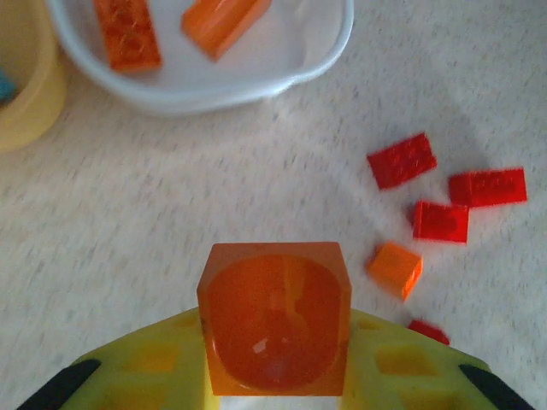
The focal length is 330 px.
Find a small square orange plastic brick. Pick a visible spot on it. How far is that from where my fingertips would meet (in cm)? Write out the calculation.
Where the fingertips would meet: at (277, 326), depth ≈ 9.3 cm
Small square orange plastic brick: at (396, 268), depth ≈ 24.9 cm
Ahead = object depth - fingertip depth = 24.9 - 9.3 = 15.6 cm
Right of the fingertips ≈ 9.1 cm
Down from the fingertips ≈ 1.4 cm
Distance = √(ahead² + right² + down²) = √(15.6² + 9.1² + 1.4²) = 18.1 cm
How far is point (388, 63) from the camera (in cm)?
28.5
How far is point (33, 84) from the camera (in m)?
0.149
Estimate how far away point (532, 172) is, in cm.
32.8
